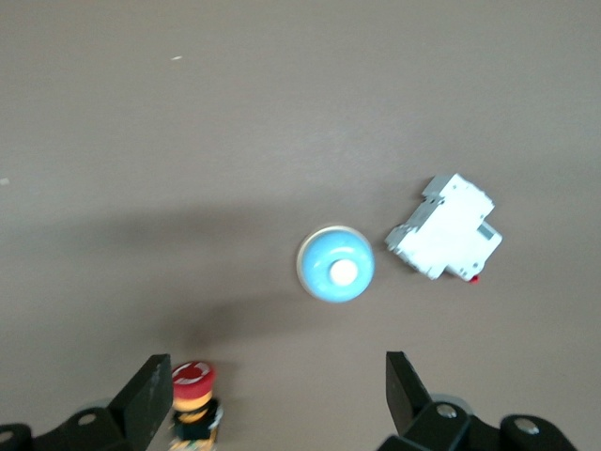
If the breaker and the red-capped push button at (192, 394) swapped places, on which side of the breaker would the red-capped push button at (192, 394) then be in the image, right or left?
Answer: right
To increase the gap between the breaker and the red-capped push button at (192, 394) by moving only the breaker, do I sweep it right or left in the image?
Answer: right
